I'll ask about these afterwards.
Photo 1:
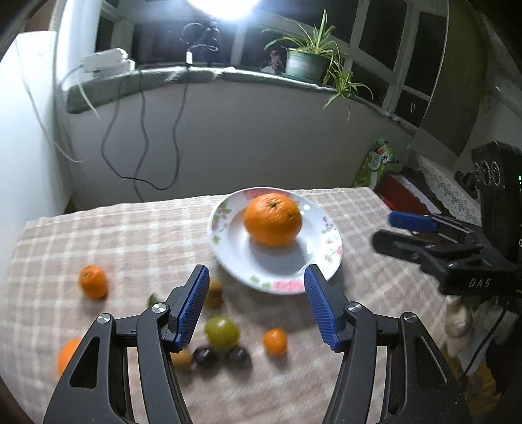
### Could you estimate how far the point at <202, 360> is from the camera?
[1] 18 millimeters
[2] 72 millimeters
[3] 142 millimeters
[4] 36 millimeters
3

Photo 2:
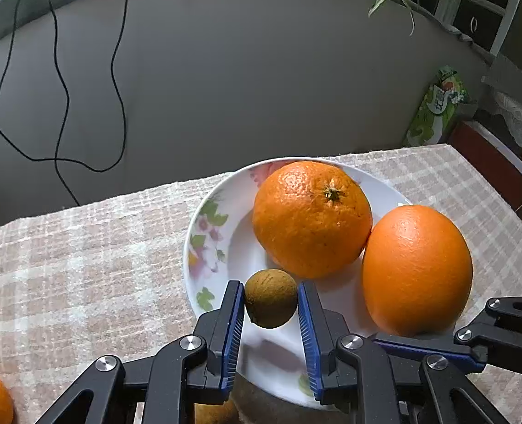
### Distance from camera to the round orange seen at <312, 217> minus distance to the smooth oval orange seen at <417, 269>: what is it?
29 millimeters

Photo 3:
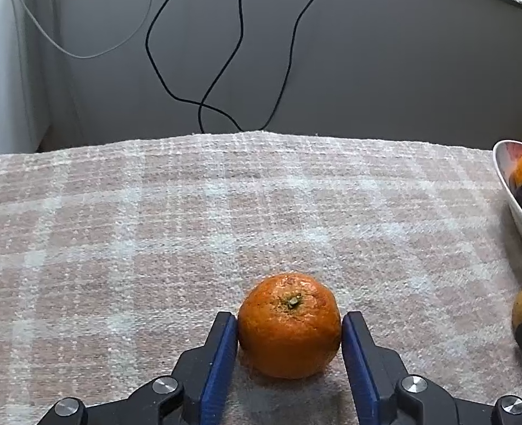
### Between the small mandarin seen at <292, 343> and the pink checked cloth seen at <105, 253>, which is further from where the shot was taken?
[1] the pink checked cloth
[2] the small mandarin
1

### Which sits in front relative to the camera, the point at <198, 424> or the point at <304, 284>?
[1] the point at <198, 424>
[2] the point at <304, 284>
1

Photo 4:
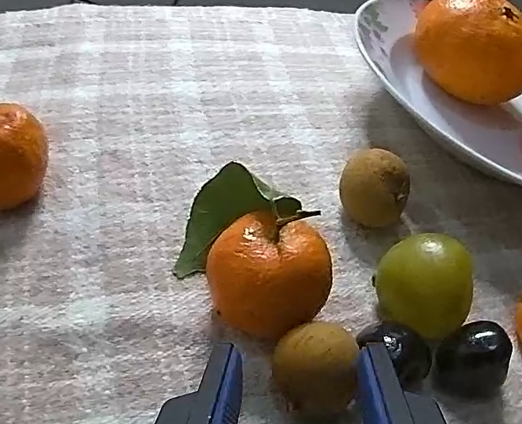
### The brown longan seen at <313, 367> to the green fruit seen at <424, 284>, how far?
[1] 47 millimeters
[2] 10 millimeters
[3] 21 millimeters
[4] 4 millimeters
1

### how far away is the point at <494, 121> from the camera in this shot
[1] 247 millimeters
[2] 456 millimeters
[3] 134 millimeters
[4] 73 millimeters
1

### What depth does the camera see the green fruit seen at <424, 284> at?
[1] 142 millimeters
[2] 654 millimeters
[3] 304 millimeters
1

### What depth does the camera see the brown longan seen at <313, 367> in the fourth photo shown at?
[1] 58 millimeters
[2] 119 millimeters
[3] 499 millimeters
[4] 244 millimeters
2

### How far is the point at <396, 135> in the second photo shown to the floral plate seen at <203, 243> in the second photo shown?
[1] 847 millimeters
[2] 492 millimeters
1

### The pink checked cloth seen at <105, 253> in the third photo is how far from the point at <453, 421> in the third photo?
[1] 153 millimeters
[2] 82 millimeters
1

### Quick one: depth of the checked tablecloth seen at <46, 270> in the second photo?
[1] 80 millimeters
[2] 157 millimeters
2

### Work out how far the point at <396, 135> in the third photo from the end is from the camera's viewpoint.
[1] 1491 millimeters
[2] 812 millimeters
2

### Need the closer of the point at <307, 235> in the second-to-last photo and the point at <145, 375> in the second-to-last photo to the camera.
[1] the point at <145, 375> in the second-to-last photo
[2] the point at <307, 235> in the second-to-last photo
1

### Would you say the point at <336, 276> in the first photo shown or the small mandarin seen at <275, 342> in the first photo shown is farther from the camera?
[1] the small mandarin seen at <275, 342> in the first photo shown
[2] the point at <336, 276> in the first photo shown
2

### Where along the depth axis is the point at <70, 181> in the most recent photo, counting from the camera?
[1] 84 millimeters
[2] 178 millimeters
2

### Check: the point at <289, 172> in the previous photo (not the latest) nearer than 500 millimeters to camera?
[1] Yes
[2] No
1

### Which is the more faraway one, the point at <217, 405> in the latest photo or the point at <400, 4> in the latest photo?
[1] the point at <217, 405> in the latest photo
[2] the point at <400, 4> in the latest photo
2

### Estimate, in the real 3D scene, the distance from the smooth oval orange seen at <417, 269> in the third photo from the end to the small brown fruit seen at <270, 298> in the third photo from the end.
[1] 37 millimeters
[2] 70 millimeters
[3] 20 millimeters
2

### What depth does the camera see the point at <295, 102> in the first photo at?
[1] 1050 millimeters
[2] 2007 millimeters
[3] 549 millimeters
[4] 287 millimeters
3

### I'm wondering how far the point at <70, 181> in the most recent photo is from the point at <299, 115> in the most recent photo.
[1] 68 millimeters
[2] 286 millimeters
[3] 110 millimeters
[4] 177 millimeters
3

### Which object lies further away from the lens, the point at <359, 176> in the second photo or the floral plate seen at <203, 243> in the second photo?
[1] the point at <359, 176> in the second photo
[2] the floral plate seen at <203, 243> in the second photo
1

